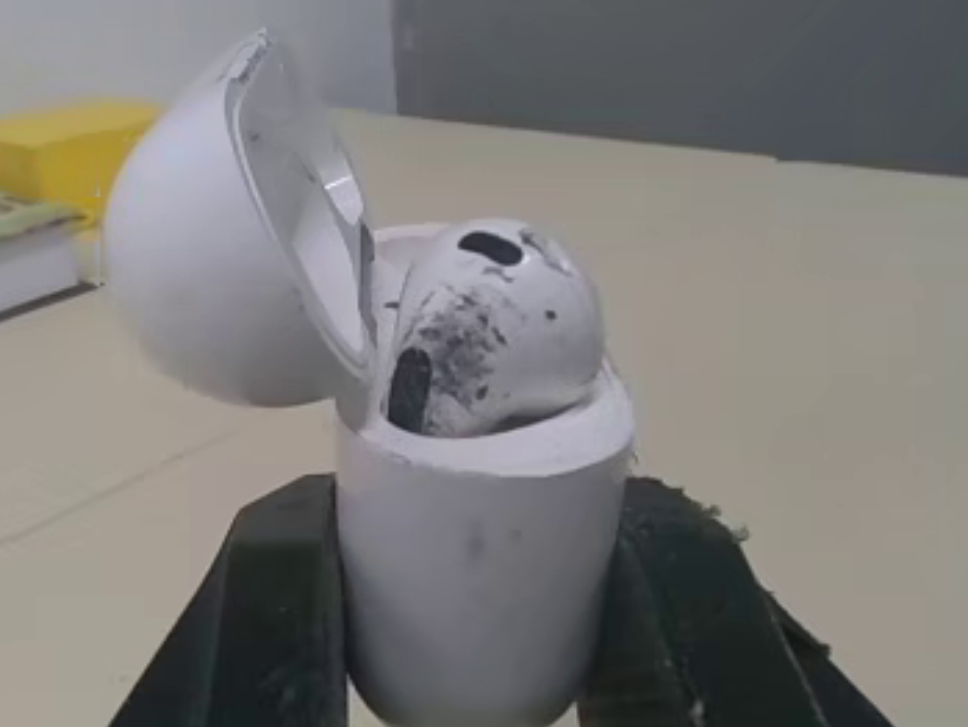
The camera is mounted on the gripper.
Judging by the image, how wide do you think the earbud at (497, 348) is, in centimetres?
1.4
